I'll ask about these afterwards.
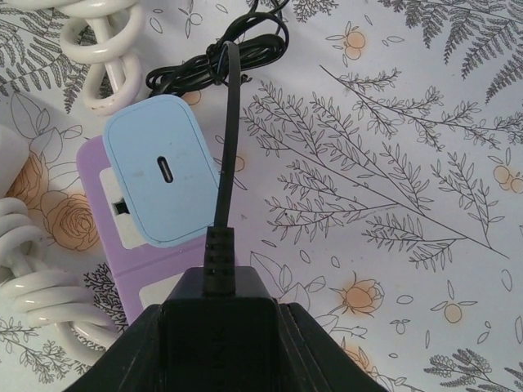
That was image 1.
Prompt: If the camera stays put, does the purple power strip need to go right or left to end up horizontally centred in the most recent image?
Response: right

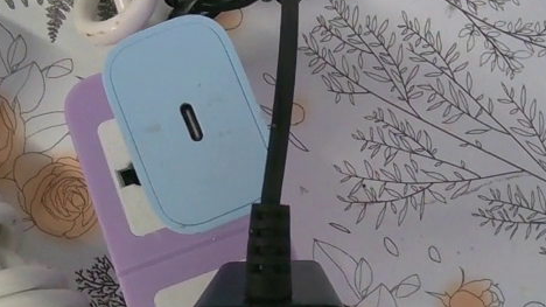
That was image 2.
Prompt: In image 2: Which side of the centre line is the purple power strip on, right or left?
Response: left

